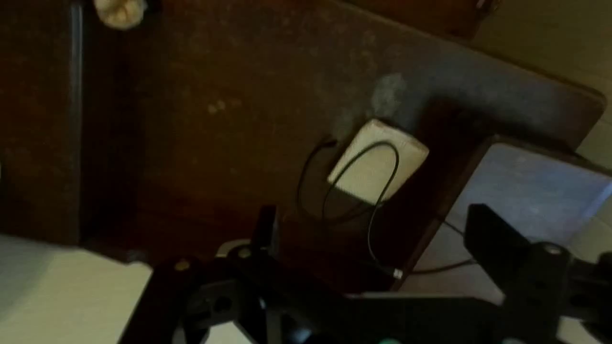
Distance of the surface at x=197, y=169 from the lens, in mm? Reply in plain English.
The distance from the camera to the surface at x=197, y=169 is 624 millimetres.

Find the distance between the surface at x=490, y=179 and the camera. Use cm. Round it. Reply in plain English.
The surface at x=490, y=179 is at a depth of 52 centimetres.

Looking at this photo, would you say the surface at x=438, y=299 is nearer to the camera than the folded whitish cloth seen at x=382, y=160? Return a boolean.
True

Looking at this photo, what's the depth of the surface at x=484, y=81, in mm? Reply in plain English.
In camera coordinates, the surface at x=484, y=81 has a depth of 572 millimetres.

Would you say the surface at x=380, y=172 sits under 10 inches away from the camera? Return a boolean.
False

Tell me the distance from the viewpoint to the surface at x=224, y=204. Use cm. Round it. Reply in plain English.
The surface at x=224, y=204 lies at roughly 66 centimetres from the camera.

